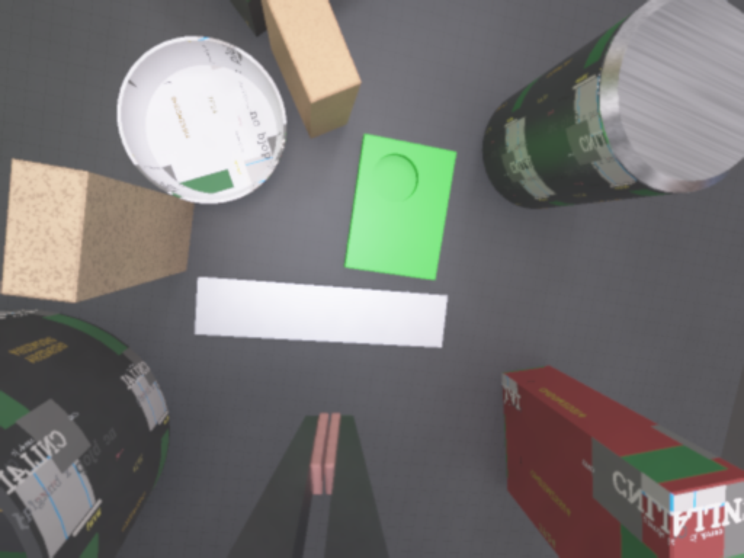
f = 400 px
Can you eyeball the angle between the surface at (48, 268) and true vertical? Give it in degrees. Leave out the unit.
90
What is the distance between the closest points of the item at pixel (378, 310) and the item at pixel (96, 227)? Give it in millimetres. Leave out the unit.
9
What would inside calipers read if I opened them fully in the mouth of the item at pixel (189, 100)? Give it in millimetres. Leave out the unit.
80
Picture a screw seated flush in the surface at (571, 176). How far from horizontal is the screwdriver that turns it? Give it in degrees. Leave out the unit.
0
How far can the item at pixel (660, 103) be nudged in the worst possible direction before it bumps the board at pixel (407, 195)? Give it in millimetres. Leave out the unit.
18
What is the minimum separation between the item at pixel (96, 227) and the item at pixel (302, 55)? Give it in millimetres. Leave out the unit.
76
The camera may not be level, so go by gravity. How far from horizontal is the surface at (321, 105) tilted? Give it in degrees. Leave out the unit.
89
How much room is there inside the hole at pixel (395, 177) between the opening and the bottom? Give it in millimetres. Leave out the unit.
6
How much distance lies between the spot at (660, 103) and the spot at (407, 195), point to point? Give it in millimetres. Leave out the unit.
130
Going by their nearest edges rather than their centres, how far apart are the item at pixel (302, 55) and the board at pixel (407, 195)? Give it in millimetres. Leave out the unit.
12
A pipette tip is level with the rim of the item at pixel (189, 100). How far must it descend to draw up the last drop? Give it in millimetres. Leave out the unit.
18
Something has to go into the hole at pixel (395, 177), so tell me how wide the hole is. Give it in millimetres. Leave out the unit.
28
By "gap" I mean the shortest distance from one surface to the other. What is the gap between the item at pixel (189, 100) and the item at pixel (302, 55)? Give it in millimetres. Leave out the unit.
7
